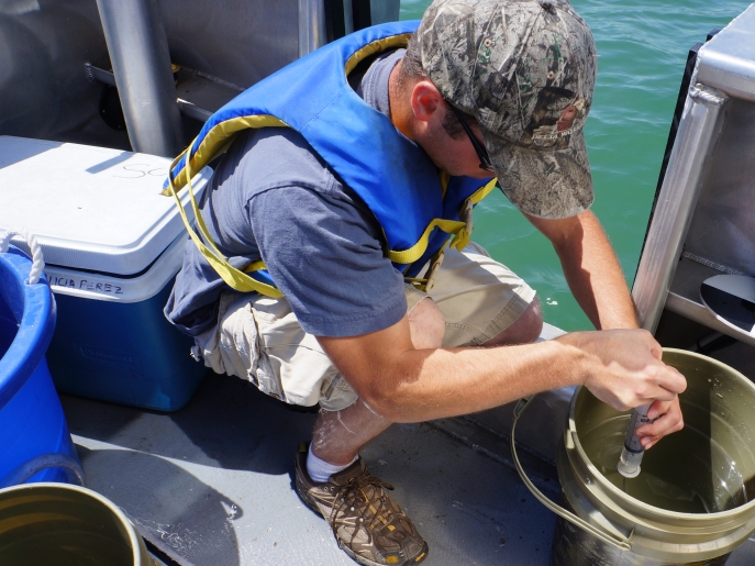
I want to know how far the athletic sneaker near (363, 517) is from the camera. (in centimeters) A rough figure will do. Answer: About 155 centimeters
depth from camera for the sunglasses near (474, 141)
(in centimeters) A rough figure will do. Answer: About 123 centimeters
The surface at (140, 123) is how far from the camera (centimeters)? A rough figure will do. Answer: About 182 centimeters
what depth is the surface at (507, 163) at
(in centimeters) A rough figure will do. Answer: About 122 centimeters
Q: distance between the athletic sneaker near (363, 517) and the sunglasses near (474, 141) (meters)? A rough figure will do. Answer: About 0.65 meters
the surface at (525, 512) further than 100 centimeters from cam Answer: Yes
